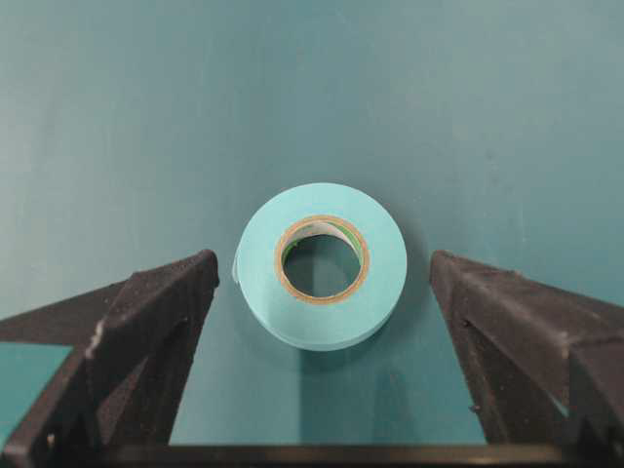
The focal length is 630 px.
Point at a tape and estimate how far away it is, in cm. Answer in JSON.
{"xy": [310, 322], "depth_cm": 19.2}
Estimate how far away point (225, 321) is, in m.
0.205
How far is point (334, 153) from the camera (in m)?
0.225
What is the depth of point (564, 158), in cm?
22.1
